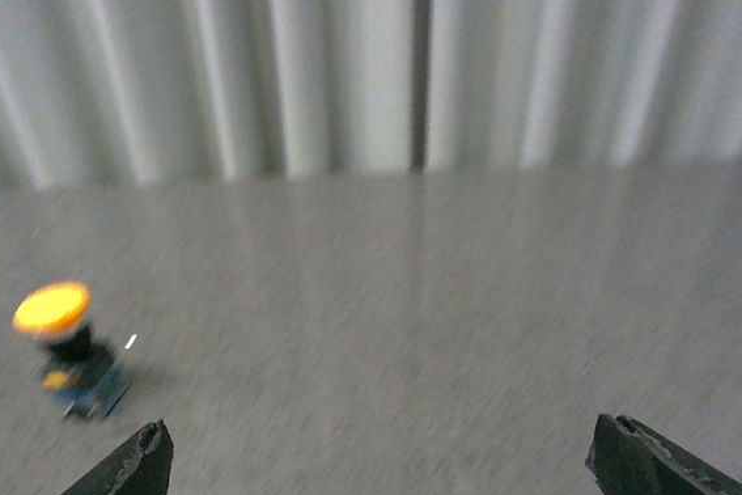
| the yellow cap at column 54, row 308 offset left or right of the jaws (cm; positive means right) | -15.8 |
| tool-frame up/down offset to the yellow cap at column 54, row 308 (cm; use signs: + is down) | 7.0 |
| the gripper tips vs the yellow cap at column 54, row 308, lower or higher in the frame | lower |
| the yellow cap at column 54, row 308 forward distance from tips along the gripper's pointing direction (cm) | 17.5 |
